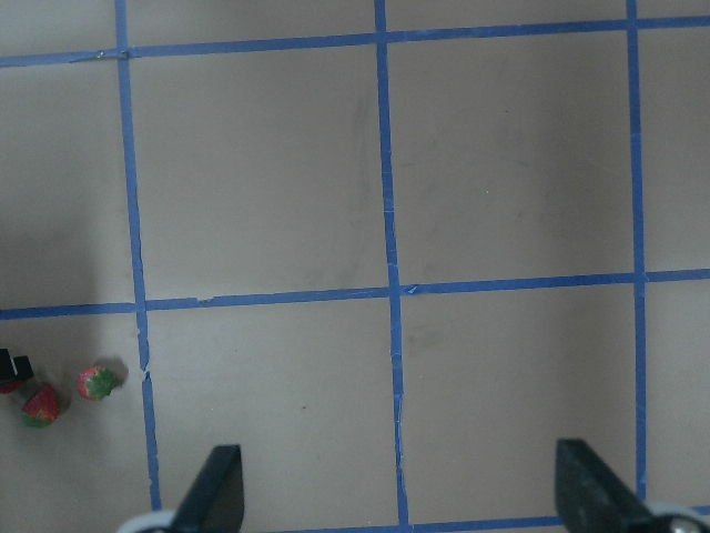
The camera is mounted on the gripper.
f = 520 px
[INFO] depth reading for the spot at (x=496, y=269): 490 mm
[INFO] the spot at (x=72, y=518) range from camera: 505 mm
[INFO] the spot at (x=646, y=305) ↔ the spot at (x=496, y=269) distance: 149 mm
[INFO] the spot at (x=241, y=329) camera depth: 493 mm
